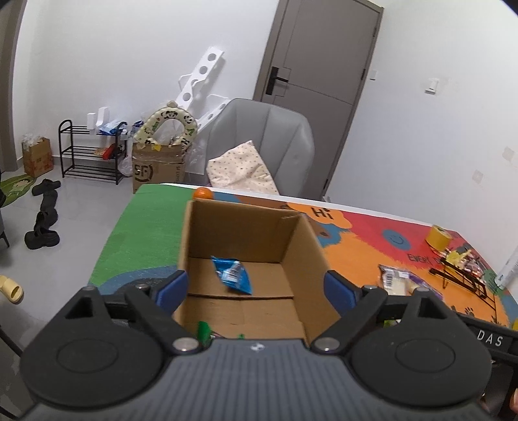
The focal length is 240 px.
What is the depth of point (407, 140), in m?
1.22
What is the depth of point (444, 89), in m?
0.87
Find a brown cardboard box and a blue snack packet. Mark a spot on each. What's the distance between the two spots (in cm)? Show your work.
Brown cardboard box: pixel (300, 245), depth ≈ 32.0 cm
Blue snack packet: pixel (232, 275), depth ≈ 29.5 cm
Gap in the image plane ≈ 9.6 cm
Depth gap = 32.0 - 29.5 = 2.5 cm
Distance = sqrt(gap in the image plane^2 + depth gap^2) = sqrt(9.6^2 + 2.5^2) = 9.9 cm
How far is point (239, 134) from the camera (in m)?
1.04
